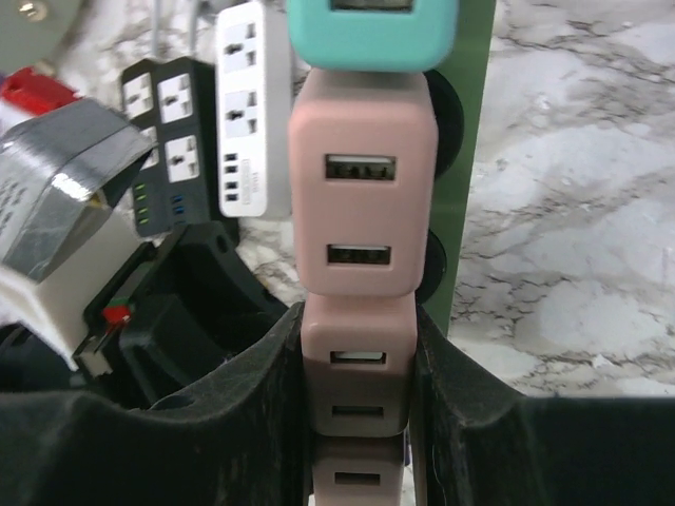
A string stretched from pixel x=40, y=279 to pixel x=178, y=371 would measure 5 centimetres.
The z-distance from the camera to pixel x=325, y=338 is 10 centimetres.
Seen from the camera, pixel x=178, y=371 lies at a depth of 15 centimetres.
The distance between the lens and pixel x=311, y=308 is 11 centimetres.
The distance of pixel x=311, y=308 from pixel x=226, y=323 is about 10 centimetres.
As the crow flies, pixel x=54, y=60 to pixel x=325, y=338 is 60 centimetres.
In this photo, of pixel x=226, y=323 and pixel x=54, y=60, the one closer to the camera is pixel x=226, y=323.
